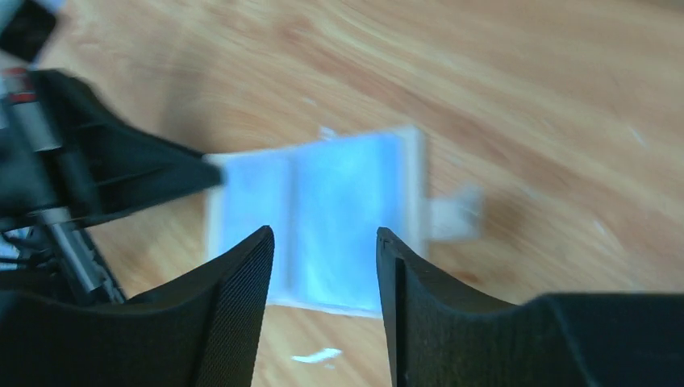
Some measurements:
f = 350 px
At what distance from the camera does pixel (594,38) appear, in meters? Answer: 0.153 meters or so.
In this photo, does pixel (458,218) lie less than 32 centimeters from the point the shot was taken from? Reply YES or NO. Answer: YES
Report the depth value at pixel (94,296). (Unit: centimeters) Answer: That's 33.7 centimeters.
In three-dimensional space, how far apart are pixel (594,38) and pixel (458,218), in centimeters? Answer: About 10.1 centimeters.
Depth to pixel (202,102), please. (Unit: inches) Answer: Its depth is about 11.4 inches.
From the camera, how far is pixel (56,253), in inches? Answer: About 14.4 inches from the camera.
